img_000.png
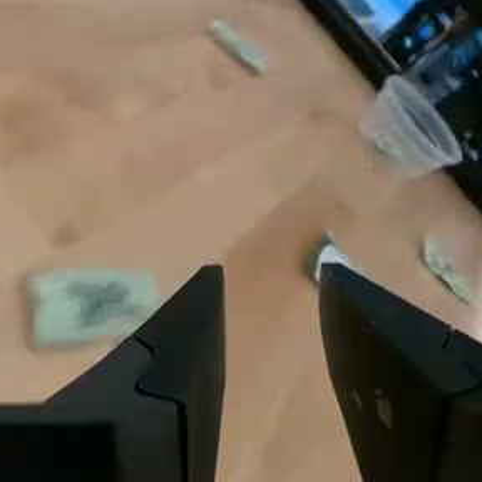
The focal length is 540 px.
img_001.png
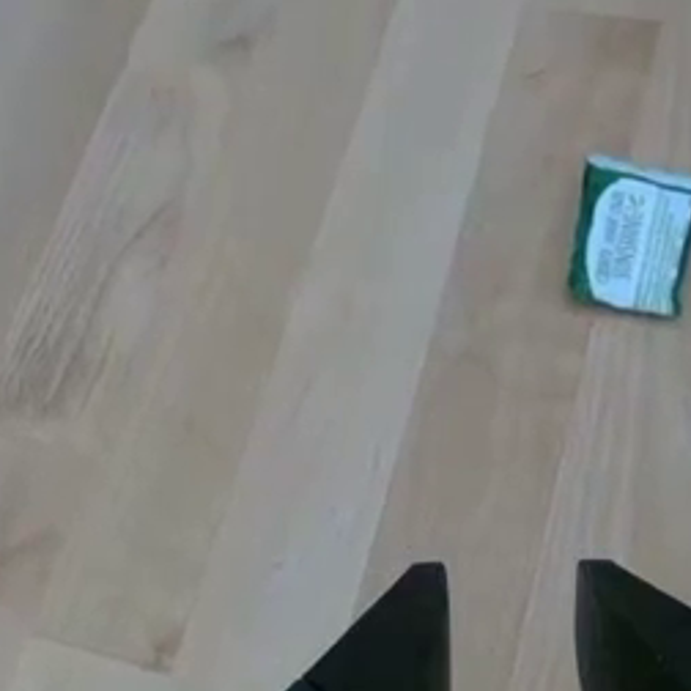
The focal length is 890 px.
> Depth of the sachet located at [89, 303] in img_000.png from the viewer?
8.9 inches.
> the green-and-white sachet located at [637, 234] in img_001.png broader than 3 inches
No.
